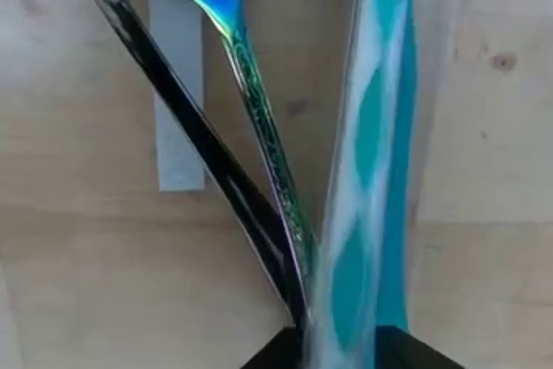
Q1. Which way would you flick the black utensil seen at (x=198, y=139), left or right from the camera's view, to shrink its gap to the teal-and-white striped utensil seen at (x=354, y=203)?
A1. right

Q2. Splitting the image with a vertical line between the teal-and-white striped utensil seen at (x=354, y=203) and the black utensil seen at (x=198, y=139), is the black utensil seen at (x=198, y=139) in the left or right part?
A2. left

